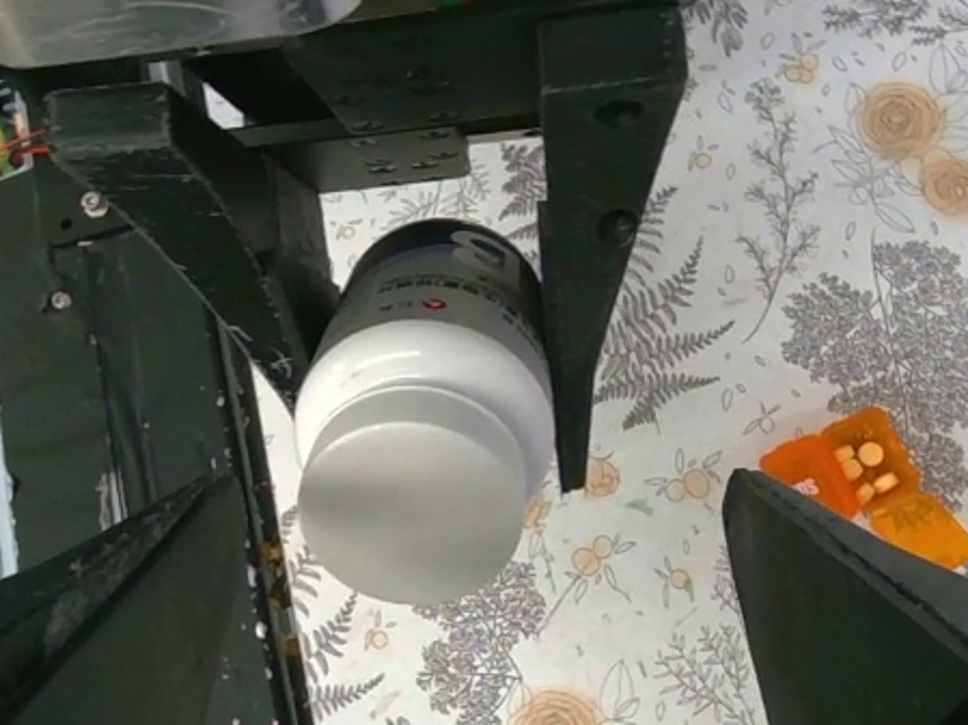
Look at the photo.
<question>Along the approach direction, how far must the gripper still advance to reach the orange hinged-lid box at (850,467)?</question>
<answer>~0.147m</answer>
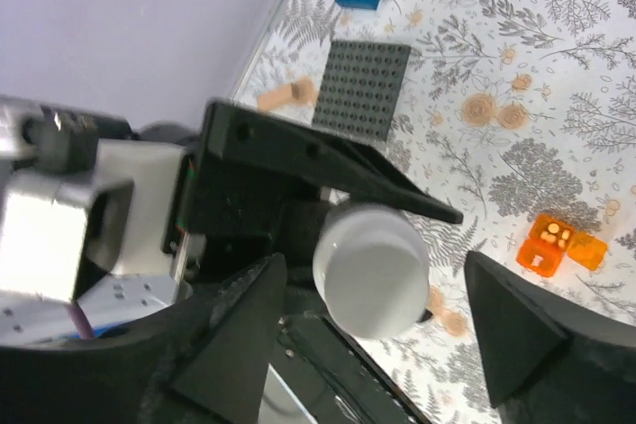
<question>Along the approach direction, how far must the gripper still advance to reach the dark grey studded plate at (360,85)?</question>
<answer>~0.394m</answer>
